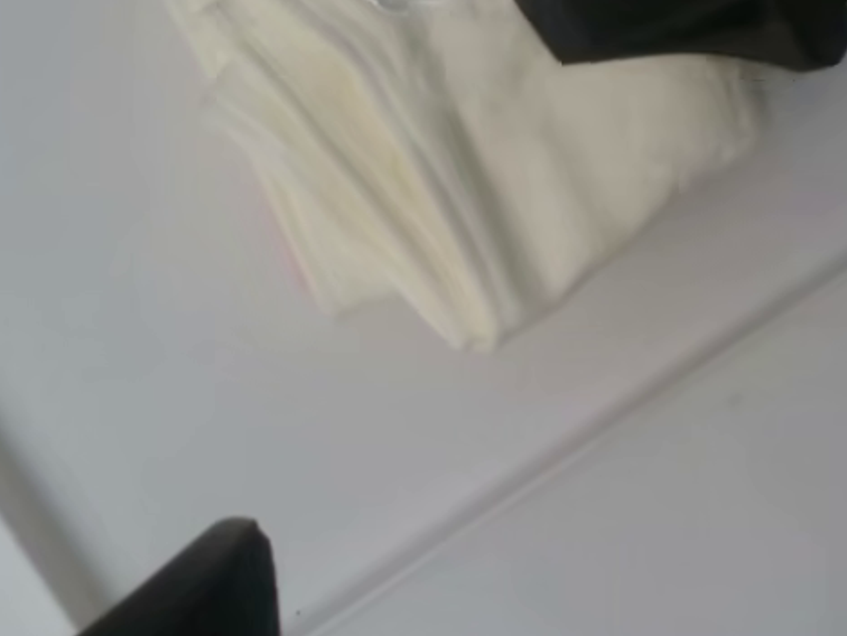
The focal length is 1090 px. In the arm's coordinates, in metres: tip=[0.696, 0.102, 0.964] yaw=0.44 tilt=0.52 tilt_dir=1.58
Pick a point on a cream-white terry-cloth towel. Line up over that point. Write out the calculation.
Cream-white terry-cloth towel: pixel (446, 168)
Spot straight below the gripper: (414, 430)
Error right in the picture ≈ 0.000 m
Error up in the picture ≈ 0.068 m
Picture right, in the arm's axes = (cos(yaw), sin(yaw)) = (cos(0.44), sin(0.44)) = (0.905, 0.426)
Picture up, in the arm's axes = (-sin(yaw), cos(yaw)) = (-0.426, 0.905)
Move = error right · picture right + error up · picture up = 0.000 · (0.905, 0.426) + 0.068 · (-0.426, 0.905) = (-0.029, 0.062) m
Goal = tip + move = (0.696, 0.102) + (-0.029, 0.062) = (0.667, 0.164) m
Length of the move = √((-0.029)² + 0.062²) = 0.068 m
Lined up to begin with (within 0.02 m)? 0.068 ≥ 0.02, so no
